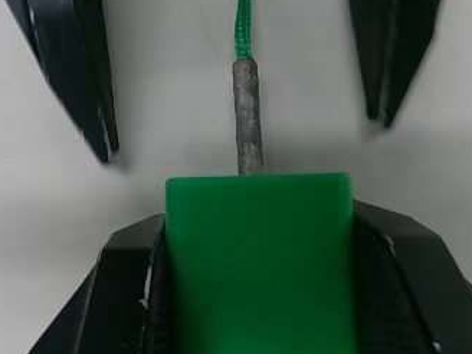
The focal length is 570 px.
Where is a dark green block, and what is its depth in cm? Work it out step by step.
Location: (259, 245)
Edge pixels: (174, 274), (351, 269)
Size in pixels = √((351 - 174)² + (274 - 269)²) = 177 px
True size ≈ 2.6 cm
Distance = focal length · true size / size in pixels = 570 · 2.6 / 177 = 8.4 cm
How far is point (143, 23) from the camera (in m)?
0.109
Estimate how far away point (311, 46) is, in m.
0.108
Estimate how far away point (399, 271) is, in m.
0.069
